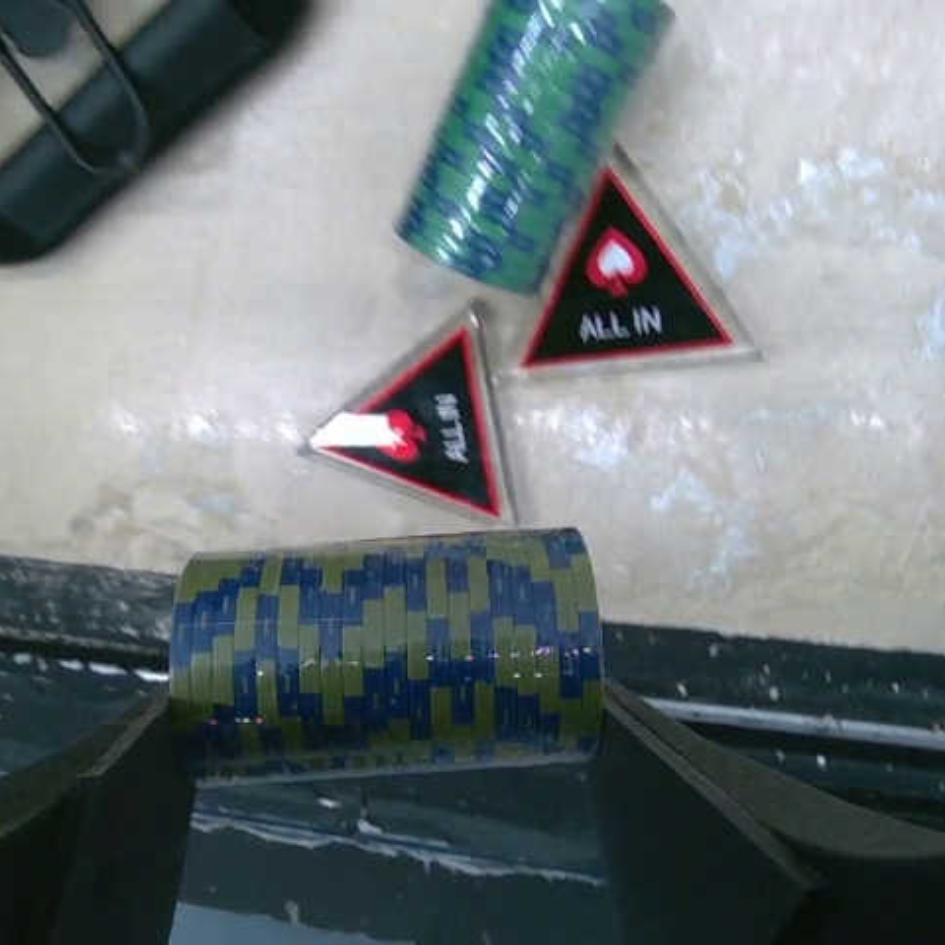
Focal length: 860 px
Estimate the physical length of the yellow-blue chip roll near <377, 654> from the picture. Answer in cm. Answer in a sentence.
I make the yellow-blue chip roll near <377, 654> about 6.5 cm.
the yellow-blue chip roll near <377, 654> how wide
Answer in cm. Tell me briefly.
3.6 cm
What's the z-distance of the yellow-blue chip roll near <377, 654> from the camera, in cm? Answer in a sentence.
The yellow-blue chip roll near <377, 654> sits about 12.9 cm away.
